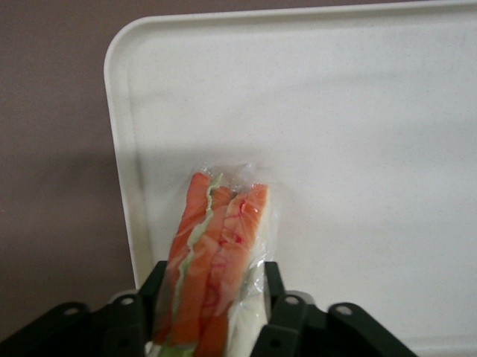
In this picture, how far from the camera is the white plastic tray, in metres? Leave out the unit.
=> 0.199
